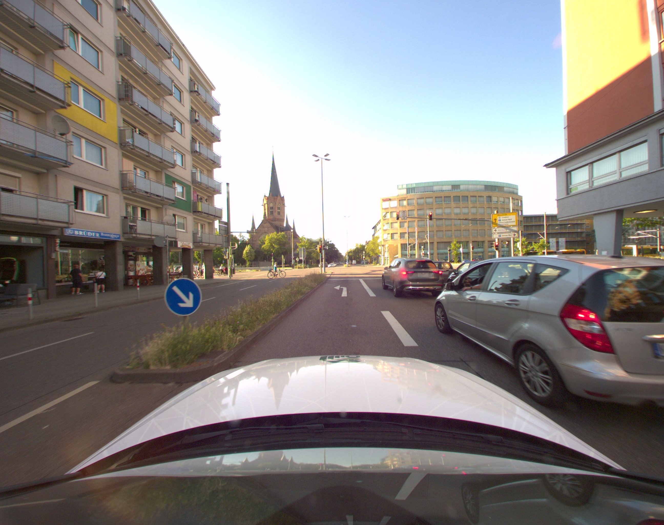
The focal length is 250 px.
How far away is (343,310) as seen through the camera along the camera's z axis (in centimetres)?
761

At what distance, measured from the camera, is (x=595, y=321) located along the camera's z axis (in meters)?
2.12

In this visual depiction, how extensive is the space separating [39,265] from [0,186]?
3.59m

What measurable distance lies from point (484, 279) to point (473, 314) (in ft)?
1.86

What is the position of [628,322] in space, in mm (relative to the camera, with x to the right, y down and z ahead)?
(2595, 537, 2209)

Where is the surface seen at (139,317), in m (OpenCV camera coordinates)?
(-6.40, 1.80, 8.06)

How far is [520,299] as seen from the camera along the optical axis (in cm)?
295

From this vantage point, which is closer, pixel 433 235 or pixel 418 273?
pixel 418 273

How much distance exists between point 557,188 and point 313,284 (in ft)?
60.5

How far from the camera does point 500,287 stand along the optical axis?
368cm

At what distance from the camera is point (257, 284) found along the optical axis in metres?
19.0

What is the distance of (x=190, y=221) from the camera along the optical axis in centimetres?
2287

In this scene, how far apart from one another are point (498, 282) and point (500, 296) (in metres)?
0.77

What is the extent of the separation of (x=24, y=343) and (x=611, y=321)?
33.0 feet

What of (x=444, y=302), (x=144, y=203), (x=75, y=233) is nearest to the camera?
(x=444, y=302)

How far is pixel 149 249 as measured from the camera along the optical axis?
2194cm

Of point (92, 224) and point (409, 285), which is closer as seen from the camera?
point (409, 285)

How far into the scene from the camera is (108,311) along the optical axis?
31.3ft

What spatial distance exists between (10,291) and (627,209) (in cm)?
3079

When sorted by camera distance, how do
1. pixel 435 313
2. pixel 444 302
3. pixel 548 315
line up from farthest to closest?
pixel 435 313
pixel 444 302
pixel 548 315

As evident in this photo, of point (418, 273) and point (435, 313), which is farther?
point (418, 273)

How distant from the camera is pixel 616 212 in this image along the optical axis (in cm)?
1421

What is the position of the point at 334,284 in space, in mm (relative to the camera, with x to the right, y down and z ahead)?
(-170, 1515, 16178)
